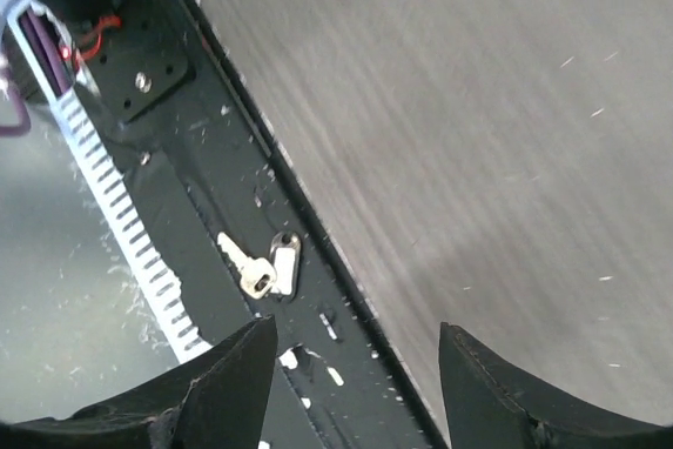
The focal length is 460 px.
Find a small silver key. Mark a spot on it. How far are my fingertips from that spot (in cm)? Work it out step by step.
Where the fingertips would meet: at (354, 335), depth ~ 14.9 cm
Small silver key: at (258, 276), depth ~ 30.6 cm
Forward = object depth - fingertip depth = 30.6 - 14.9 = 15.7 cm
Right of the fingertips ~ -6.7 cm
Down from the fingertips ~ -2.0 cm
Distance = sqrt(forward**2 + right**2 + down**2) = sqrt(15.7**2 + (-6.7)**2 + (-2.0)**2) = 17.2 cm
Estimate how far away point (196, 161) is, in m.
0.319
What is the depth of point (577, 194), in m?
0.263
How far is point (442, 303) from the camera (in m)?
0.281
